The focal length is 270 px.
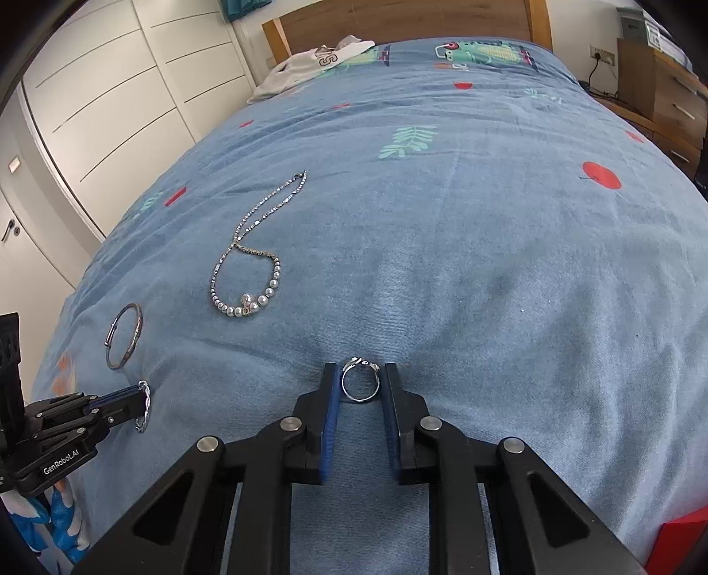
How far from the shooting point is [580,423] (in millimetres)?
74

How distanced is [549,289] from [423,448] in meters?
0.101

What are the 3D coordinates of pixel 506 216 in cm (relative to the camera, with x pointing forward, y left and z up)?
(14.9, -9.3, 5.4)

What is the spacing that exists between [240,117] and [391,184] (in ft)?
2.805

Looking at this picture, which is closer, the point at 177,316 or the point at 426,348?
the point at 426,348

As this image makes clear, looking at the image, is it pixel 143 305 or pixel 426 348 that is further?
pixel 143 305

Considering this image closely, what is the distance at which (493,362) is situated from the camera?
0.102m

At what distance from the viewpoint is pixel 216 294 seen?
16.6 cm

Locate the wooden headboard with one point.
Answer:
(398, 22)

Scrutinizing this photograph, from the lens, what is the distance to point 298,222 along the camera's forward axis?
0.622ft

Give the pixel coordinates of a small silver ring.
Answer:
[359, 384]

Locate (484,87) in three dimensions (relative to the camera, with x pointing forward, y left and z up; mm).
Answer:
(371, -244, 421)

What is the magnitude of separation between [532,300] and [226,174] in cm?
37.5

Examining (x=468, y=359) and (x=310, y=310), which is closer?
(x=468, y=359)

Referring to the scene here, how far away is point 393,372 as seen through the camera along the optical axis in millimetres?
105

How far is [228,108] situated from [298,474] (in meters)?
1.853

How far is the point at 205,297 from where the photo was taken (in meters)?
0.168

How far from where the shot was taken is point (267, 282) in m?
0.160

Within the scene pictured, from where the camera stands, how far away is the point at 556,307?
0.107 metres
